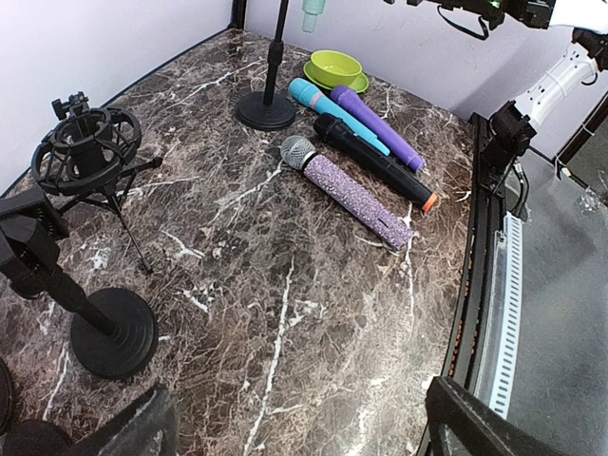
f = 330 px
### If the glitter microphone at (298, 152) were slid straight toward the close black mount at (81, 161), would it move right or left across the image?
Left

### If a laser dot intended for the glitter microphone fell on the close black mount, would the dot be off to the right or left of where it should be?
Left

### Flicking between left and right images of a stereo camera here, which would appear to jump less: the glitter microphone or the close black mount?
The glitter microphone

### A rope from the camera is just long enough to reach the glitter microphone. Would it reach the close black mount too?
Yes

